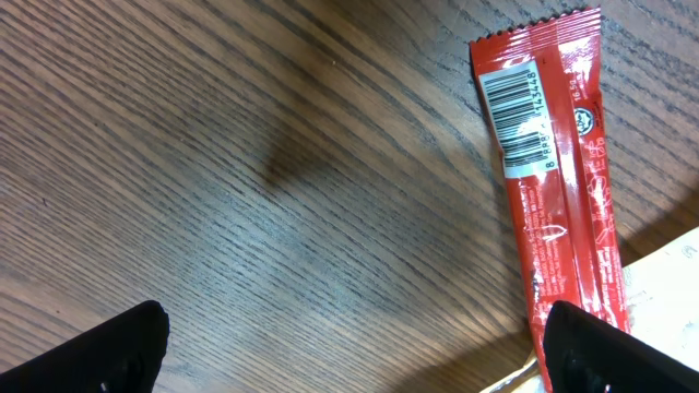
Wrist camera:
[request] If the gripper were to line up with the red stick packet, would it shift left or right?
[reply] right
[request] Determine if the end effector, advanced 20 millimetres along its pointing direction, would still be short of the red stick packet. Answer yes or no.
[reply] yes
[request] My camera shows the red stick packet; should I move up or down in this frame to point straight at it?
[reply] up
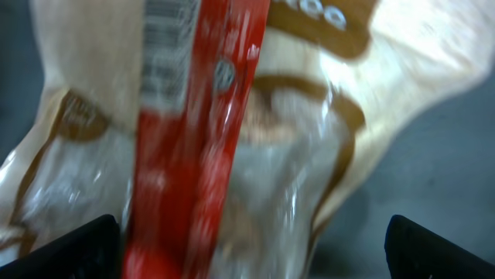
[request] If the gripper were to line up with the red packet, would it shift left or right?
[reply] left
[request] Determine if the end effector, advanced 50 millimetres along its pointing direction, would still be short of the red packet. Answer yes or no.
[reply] no
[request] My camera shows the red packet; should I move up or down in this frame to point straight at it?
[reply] up
